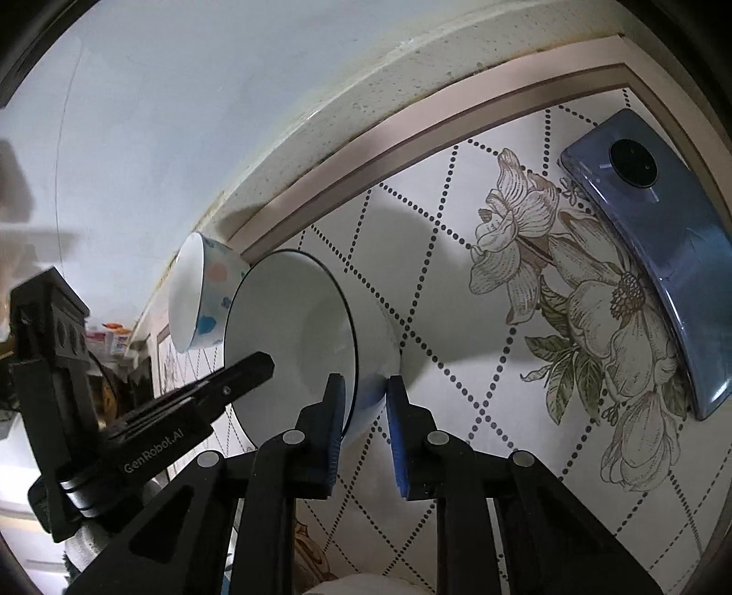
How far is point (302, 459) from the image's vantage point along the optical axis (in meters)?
0.071

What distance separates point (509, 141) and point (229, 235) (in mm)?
289

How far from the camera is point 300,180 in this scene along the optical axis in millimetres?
226

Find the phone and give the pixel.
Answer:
(659, 247)

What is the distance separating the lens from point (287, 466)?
6.7 cm

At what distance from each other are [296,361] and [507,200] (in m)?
0.164

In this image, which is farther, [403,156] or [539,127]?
[403,156]

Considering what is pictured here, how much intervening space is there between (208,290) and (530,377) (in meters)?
0.224

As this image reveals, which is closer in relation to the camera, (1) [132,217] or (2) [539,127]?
(2) [539,127]

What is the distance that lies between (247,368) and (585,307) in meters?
0.188

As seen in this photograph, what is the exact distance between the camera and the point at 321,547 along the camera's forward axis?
18.3 cm

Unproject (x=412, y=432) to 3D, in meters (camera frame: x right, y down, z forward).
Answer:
(0.015, 0.038, 0.082)

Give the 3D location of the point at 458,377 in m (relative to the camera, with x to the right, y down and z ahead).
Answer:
(0.048, 0.035, 0.137)

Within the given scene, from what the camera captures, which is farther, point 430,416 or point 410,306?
point 410,306

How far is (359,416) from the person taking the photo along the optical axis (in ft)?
0.352

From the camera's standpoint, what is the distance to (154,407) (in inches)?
5.65

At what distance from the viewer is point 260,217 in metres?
0.261

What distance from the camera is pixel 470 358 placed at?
0.442ft
